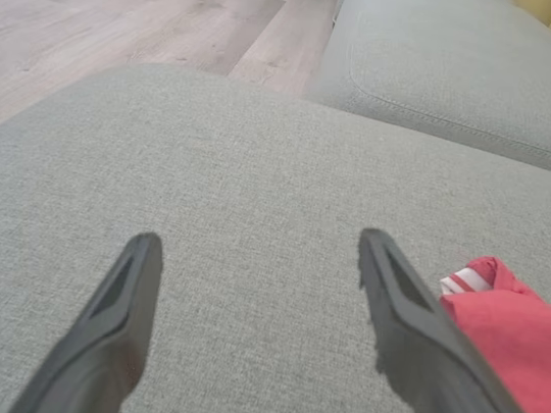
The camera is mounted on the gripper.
**Question:** What's the depth to the point at (x=402, y=204)? Answer in centimetres.
**Answer:** The camera is 35.3cm from the point at (x=402, y=204).

**Question:** What's farther from the viewpoint: the point at (x=134, y=138) or the point at (x=46, y=247)?
**Answer:** The point at (x=134, y=138).

**Question:** What's the z-distance of the point at (x=232, y=282) from the camera? Answer in centimetres.
**Answer:** It's roughly 25.9cm from the lens.

**Question:** Which sits closer to the camera, the point at (x=54, y=209) or the point at (x=257, y=340), in this frame?
**Answer:** Pretty sure it's the point at (x=257, y=340).

**Question:** How far from the camera would you say the point at (x=365, y=20) is? Answer in centimetres.
**Answer:** Around 93.9cm.

